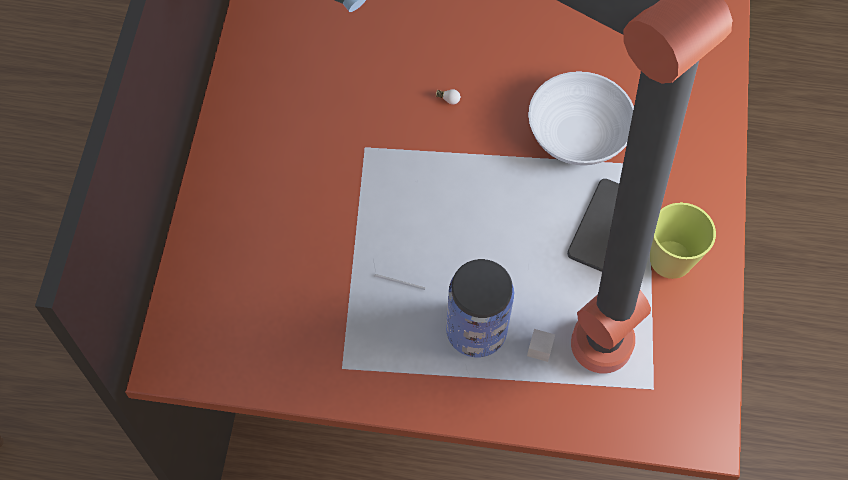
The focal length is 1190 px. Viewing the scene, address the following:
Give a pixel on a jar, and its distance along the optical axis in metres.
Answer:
[479, 308], 1.534 metres

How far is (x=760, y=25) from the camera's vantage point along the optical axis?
9.830 feet

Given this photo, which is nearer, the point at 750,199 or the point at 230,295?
the point at 230,295

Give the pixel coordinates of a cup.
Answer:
(681, 239)

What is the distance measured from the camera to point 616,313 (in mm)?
1516

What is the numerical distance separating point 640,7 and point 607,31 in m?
0.871

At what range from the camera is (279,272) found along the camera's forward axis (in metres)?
1.723

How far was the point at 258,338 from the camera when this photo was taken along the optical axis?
5.500ft

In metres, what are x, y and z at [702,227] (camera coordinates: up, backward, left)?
(0.018, -1.684, -0.395)

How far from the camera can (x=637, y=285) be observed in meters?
1.460

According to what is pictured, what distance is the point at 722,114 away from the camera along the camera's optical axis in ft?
6.074

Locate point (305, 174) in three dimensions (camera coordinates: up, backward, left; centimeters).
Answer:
(9.9, -179.6, 17.9)

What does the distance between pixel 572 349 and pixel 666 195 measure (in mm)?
297

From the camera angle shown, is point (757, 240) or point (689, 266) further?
point (757, 240)

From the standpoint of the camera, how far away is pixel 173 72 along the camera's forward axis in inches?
68.05

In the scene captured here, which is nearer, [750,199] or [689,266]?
[689,266]

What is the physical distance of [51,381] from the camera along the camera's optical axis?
100.61 inches

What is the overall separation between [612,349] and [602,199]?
0.257 metres

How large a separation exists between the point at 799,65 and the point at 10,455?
205.1 cm
